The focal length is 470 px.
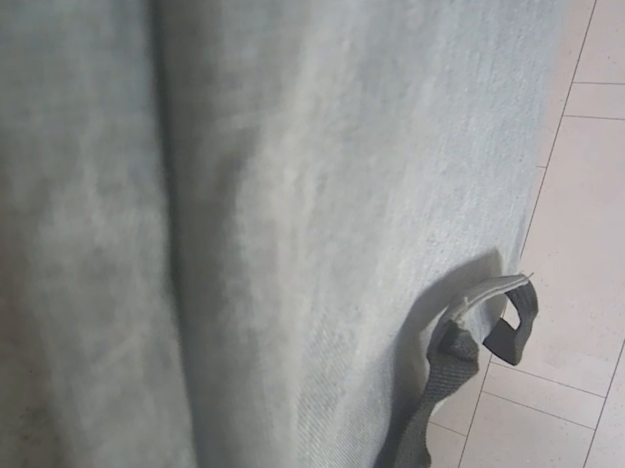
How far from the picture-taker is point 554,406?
0.627 m

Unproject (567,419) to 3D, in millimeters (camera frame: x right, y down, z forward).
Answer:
(303, 216, 620)

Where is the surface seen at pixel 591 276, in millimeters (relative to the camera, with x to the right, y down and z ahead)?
(325, 53, 630)

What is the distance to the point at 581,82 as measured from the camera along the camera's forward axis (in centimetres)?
65.9

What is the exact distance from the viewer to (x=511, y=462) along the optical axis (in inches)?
25.00

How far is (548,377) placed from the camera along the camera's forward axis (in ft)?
2.073

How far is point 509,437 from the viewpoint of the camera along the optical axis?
638 millimetres

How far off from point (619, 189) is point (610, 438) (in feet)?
0.898

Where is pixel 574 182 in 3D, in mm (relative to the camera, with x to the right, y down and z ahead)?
(310, -54, 648)

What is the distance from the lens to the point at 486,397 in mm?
651

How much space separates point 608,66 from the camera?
65.1 cm

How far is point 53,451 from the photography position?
0.240ft

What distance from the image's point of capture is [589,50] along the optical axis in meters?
0.659
